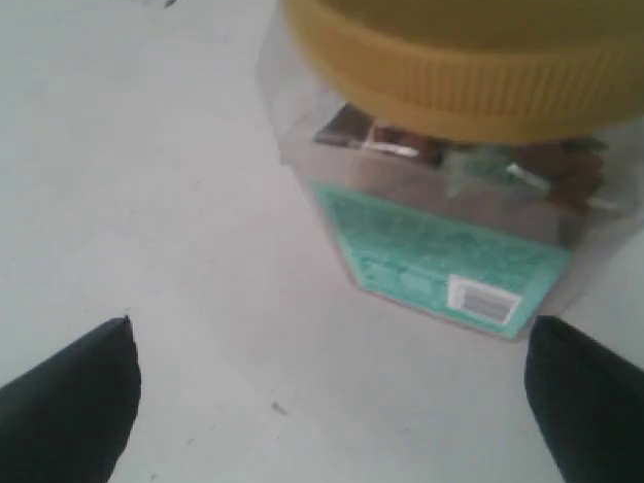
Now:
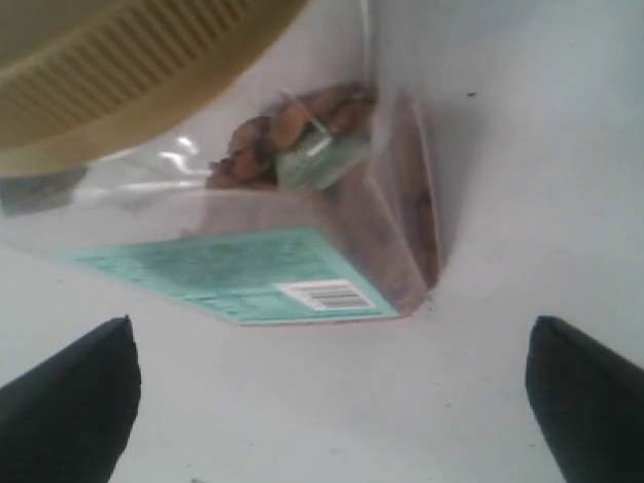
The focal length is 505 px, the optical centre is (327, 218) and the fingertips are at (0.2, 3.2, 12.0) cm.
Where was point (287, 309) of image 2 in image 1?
[425, 295]
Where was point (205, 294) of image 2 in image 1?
[380, 257]
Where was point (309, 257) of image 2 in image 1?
[521, 271]
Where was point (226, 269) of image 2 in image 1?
[434, 249]
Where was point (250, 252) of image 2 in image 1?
[479, 248]
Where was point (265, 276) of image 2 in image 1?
[456, 267]
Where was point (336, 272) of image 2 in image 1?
[524, 289]
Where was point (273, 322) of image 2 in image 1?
[392, 298]
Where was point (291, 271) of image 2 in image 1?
[485, 273]
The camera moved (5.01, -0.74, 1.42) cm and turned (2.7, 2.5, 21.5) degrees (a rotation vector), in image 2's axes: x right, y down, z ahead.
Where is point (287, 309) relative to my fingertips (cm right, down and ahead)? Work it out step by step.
Match in image 1: (425, 295)
Lens distortion: small
Without the rotation = (425, 295) rotated by (-2.7, -2.5, -21.5) degrees = (429, 281)
Disparity in x = 429 − 287 = 142 px
Pixels from centre = 429 − 327 = 102 px
Depth = (focal length × move right − pixels from centre × move ahead) / disparity = (505 × 5.01 − 102 × 1.42) / 142 = (2530.05 − 144.84) / 142 = 2385.21 / 142 = 16.8 cm
Right of the camera = (x − centre x) × depth / focal length = (287 − 327) × 16.8 / 505 = -1.3 cm
Down from the camera = (y − centre y) × depth / focal length = (309 − 218) × 16.8 / 505 = 3.0 cm
Offset = (right, down, depth) − fingertips = (-1.3, 3.0, 16.8) − (0.2, 3.2, 12.0) = (-1.5, -0.2, 4.8) cm
If I closed now, would that point be between the fingertips? no
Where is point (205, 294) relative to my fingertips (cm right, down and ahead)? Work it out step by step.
Match in image 1: (380, 257)
Lens distortion: small
Without the rotation = (380, 257) rotated by (-2.7, -2.5, -21.5) degrees = (373, 262)
Disparity in x = 373 − 205 = 168 px
Pixels from centre = 373 − 327 = 46 px
Depth = (focal length × move right − pixels from centre × move ahead) / disparity = (505 × 5.01 − 46 × 1.42) / 168 = (2530.05 − 65.32) / 168 = 2464.73 / 168 = 14.7 cm
Right of the camera = (x − centre x) × depth / focal length = (205 − 327) × 14.7 / 505 = -3.6 cm
Down from the camera = (y − centre y) × depth / focal length = (294 − 218) × 14.7 / 505 = 2.2 cm
Offset = (right, down, depth) − fingertips = (-3.6, 2.2, 14.7) − (0.2, 3.2, 12.0) = (-3.8, -1.0, 2.7) cm
If I closed now, would that point be between the fingertips? no
